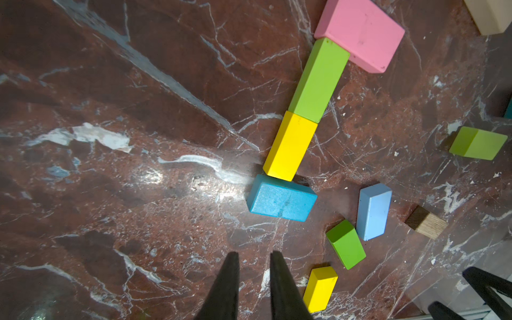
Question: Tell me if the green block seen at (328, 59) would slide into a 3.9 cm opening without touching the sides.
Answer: Yes.

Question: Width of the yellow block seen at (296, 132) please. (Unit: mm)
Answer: 27 mm.

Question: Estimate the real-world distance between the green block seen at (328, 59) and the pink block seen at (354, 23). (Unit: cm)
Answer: 2.6 cm.

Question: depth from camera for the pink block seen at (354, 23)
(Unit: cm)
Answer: 12.0 cm.

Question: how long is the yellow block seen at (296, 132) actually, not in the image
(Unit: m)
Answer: 0.050 m.

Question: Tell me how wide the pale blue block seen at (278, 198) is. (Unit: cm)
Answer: 3.2 cm.

